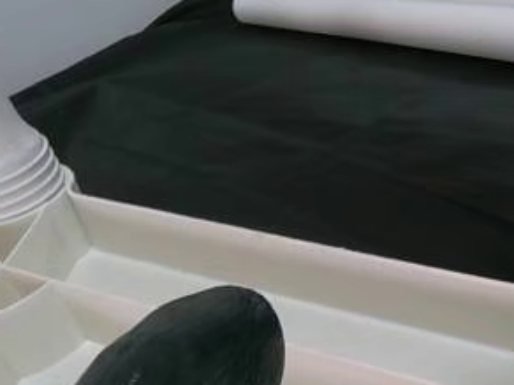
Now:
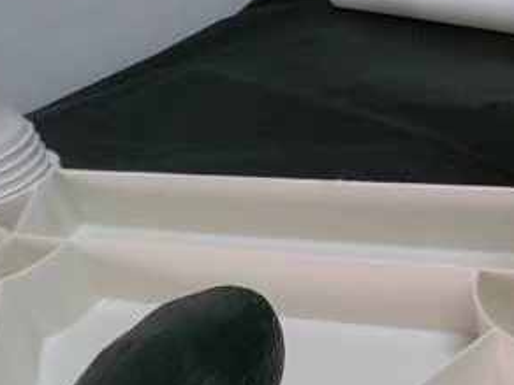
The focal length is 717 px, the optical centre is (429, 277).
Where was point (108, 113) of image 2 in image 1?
out of view
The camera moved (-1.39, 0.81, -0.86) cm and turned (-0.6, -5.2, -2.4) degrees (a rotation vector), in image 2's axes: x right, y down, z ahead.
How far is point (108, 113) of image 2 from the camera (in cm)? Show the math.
Same point in image 1: out of view, so can't triangulate
Estimated depth ≈ 51.4 cm
